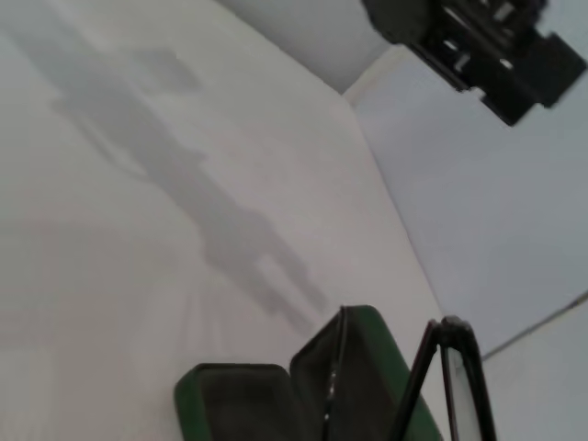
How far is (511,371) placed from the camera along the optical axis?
448 millimetres

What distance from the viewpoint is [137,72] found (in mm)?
388

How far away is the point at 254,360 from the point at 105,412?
0.301ft

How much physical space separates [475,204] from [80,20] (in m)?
0.36

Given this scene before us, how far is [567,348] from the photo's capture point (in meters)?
0.42

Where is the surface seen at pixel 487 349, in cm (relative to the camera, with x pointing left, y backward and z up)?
(-15.6, -46.8, -10.7)

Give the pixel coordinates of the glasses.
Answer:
(452,381)

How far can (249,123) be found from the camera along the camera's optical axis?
463 millimetres

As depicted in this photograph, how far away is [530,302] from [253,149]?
0.26 metres

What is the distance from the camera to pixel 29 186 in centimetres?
25.8

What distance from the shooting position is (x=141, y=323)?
256 mm

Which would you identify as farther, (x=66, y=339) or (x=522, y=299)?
(x=522, y=299)

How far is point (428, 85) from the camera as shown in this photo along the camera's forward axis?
603 millimetres

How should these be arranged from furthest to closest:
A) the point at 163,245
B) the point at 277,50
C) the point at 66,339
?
the point at 277,50 → the point at 163,245 → the point at 66,339

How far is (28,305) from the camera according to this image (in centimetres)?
22.3

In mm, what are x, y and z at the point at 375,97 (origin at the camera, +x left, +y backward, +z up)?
(-89, -661, 147)

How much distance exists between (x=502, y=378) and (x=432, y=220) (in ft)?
0.53

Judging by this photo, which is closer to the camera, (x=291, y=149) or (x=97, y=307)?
(x=97, y=307)

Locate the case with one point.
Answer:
(234, 404)
